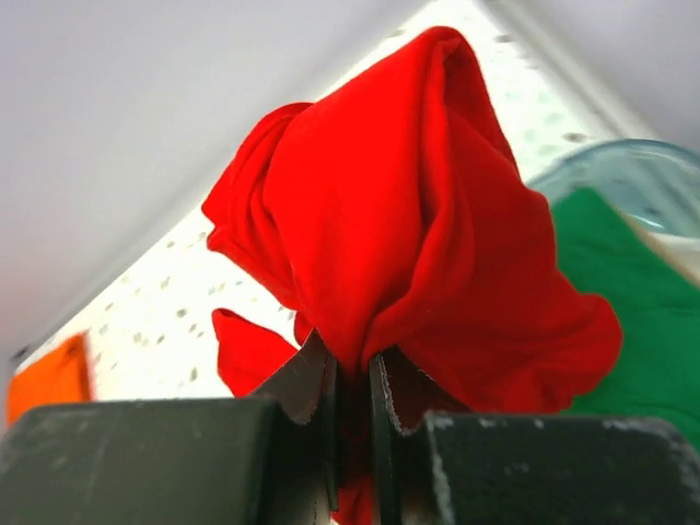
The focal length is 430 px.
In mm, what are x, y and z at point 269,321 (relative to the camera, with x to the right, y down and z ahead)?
(-125, 72, 603)

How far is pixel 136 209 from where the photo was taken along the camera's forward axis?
0.711 meters

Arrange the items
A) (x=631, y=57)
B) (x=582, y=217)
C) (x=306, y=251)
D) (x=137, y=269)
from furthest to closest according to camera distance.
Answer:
(x=137, y=269), (x=631, y=57), (x=582, y=217), (x=306, y=251)

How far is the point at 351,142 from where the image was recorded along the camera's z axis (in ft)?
0.398

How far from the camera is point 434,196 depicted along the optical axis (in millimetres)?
115

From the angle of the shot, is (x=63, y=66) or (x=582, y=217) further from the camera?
(x=63, y=66)

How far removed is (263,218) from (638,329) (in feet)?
0.967

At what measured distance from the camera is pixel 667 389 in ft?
0.966

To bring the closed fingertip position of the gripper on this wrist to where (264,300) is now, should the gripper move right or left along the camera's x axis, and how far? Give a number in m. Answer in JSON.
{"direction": "left", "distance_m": 0.133}

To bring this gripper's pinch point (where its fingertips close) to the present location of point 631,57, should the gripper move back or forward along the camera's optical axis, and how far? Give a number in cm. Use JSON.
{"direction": "forward", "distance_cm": 24.0}

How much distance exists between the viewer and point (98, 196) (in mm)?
656

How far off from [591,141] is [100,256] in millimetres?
790

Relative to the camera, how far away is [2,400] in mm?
882

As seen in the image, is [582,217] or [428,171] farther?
[582,217]

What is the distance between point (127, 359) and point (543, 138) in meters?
0.721

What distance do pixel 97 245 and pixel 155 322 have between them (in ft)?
0.577

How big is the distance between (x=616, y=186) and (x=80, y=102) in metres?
0.599

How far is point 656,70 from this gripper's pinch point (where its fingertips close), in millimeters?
389

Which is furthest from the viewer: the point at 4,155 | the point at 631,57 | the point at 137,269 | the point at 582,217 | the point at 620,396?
the point at 137,269

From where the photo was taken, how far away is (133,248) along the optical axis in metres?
0.777

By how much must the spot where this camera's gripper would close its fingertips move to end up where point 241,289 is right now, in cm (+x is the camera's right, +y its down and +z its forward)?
(-17.3, 1.2, 49.0)

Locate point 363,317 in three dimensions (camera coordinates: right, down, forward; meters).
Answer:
(0.001, 0.012, 0.105)

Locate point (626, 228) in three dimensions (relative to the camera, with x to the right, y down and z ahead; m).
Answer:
(0.210, -0.032, 0.334)

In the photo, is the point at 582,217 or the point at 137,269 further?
the point at 137,269

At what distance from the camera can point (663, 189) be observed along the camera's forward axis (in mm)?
355

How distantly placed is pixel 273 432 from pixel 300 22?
0.616 metres

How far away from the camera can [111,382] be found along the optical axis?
746 millimetres
